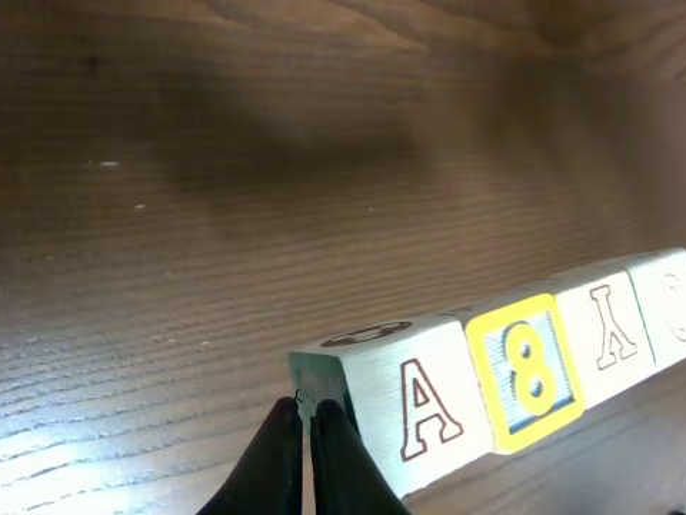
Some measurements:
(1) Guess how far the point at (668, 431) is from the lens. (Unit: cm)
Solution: Roughly 43.7 centimetres
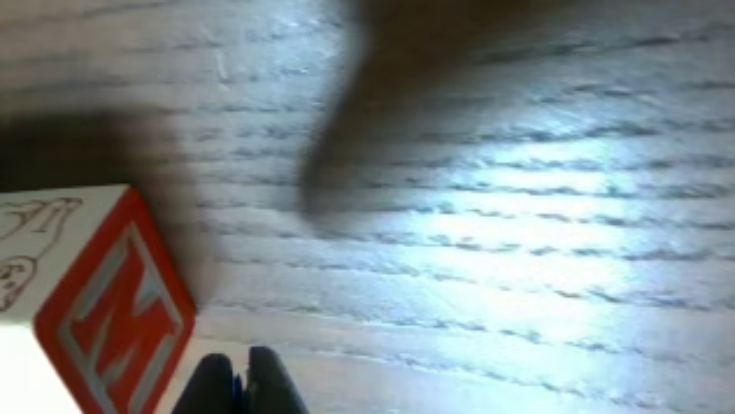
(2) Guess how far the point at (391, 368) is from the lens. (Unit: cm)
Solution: Roughly 12.3 centimetres
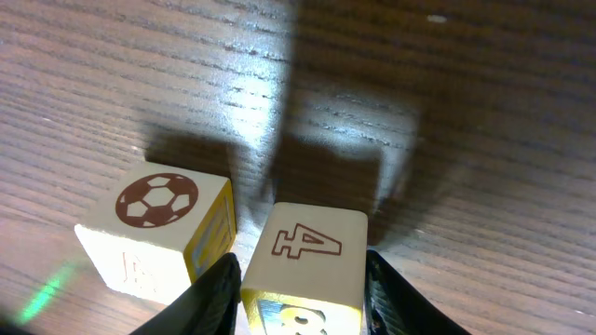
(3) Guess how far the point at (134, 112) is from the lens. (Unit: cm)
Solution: Roughly 8.7 centimetres
